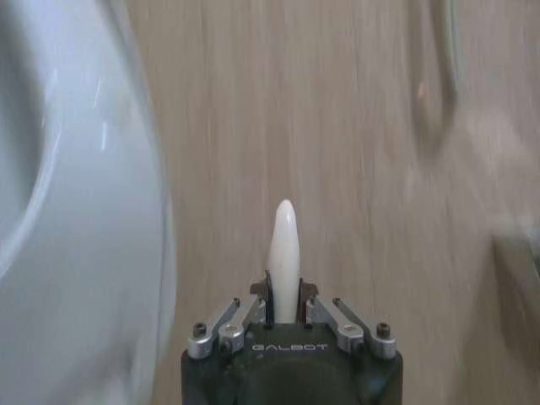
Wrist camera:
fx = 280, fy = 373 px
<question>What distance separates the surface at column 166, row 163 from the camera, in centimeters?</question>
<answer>48.8 centimeters</answer>
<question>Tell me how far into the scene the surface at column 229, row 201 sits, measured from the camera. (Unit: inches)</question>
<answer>17.9 inches</answer>
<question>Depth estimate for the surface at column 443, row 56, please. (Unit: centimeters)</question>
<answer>40.0 centimeters</answer>
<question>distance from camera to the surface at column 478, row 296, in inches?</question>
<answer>14.0 inches</answer>
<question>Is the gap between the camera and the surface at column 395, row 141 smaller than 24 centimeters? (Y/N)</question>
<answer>N</answer>
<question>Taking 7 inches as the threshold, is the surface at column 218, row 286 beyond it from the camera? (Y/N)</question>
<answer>Y</answer>
